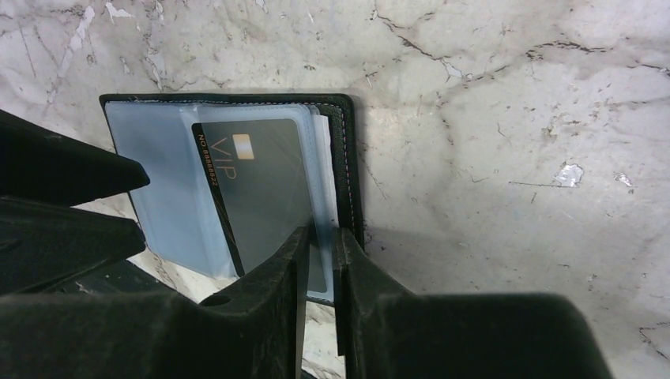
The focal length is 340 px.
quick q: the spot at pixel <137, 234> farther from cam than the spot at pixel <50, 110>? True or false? False
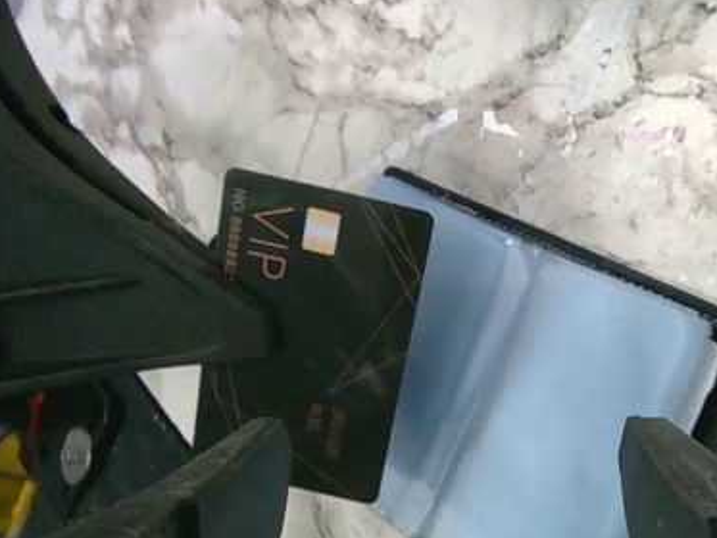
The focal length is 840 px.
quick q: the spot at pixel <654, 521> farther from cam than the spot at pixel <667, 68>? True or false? False
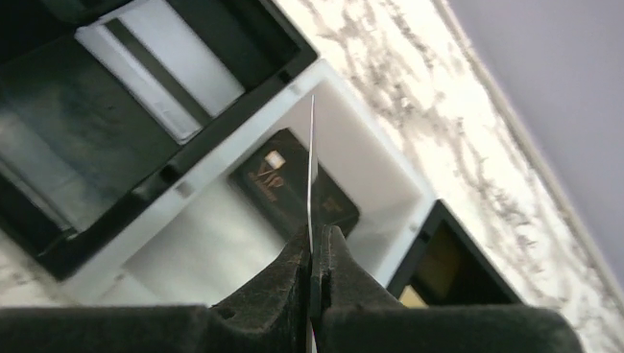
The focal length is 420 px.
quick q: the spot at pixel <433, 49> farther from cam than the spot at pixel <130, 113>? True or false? True
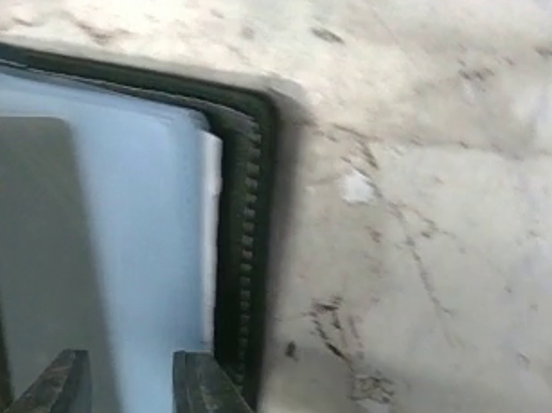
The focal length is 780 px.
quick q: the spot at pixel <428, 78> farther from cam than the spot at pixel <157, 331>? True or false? False
